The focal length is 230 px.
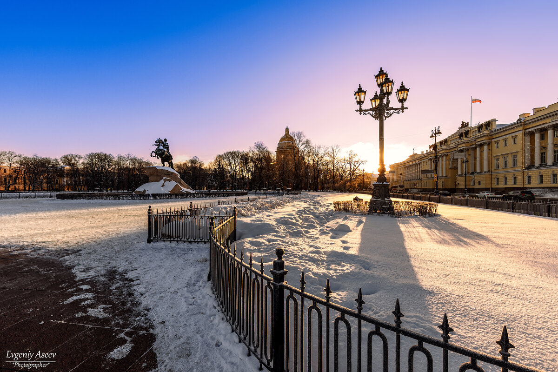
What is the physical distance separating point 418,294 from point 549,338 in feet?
5.25

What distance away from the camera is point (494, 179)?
4828 centimetres

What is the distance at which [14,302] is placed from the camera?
4422mm

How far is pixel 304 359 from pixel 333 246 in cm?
448

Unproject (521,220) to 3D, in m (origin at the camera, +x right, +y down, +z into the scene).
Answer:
(13.52, 1.93, 12.80)

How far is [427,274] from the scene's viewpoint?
205 inches

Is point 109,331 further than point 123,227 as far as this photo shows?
No

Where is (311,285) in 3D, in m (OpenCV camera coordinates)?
(0.65, 2.00, 4.61)

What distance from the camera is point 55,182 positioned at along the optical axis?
248 feet

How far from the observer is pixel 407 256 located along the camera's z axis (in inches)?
258

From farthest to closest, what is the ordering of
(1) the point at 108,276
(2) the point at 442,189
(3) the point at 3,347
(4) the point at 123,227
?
(2) the point at 442,189
(4) the point at 123,227
(1) the point at 108,276
(3) the point at 3,347

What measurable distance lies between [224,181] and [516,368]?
68.8 meters

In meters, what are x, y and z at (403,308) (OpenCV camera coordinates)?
(2.09, 2.06, 3.86)

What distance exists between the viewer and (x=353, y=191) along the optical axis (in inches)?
2601

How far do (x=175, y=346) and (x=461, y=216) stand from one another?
56.9ft

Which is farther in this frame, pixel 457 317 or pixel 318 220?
pixel 318 220

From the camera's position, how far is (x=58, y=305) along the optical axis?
14.2 feet

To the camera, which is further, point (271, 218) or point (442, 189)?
point (442, 189)

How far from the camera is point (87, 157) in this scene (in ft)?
236

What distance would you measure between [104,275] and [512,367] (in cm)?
743

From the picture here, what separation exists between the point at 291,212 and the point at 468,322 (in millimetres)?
8919

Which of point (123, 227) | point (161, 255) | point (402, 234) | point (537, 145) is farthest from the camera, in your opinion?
point (537, 145)

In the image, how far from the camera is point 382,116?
1485 cm
